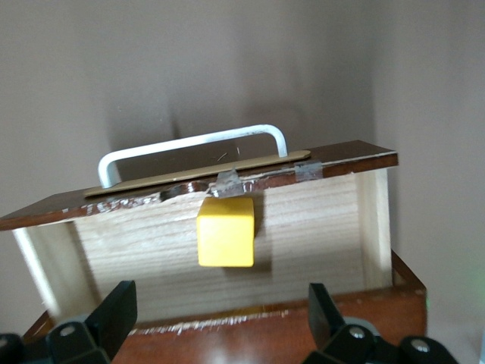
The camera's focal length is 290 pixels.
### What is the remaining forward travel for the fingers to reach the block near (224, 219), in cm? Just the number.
8.5

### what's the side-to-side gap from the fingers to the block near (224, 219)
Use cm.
0.5 to the left

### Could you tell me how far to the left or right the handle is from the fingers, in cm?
10.9 to the left

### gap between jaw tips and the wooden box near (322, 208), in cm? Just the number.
16.2

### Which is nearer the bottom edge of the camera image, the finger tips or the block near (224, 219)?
the finger tips

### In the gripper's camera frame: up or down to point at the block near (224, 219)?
up

